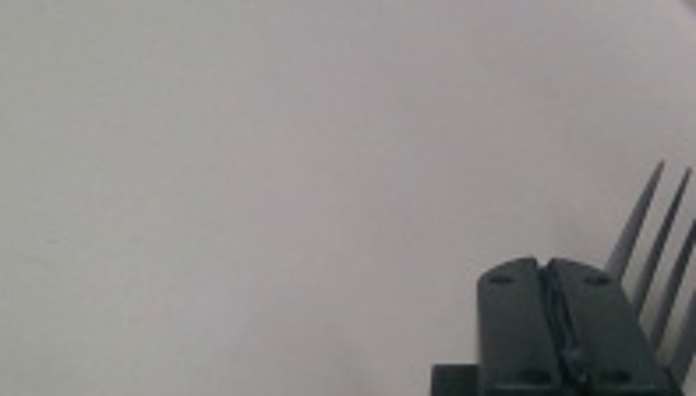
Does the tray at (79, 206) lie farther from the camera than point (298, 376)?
Yes
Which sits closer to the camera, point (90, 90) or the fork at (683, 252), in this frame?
The fork at (683, 252)
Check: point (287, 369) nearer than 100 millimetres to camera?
No
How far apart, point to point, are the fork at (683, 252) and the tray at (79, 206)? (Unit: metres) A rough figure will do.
About 0.14 metres
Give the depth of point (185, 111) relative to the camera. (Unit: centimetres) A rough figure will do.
About 20 centimetres
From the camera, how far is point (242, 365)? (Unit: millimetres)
About 167 millimetres
